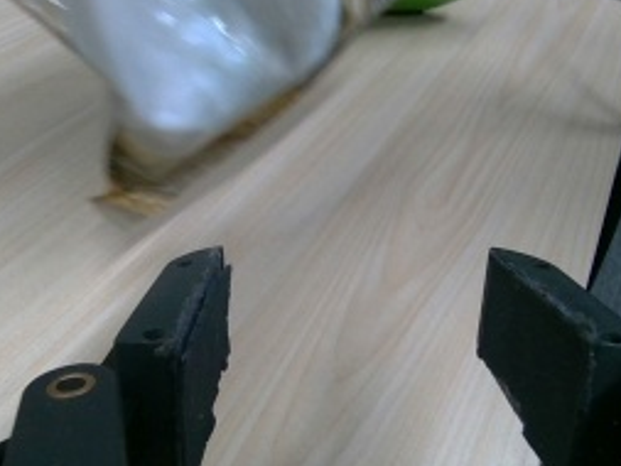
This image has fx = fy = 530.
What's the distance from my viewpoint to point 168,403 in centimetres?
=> 7.0
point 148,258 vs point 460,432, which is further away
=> point 148,258
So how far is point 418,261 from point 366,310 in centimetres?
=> 3.4
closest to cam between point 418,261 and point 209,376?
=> point 209,376
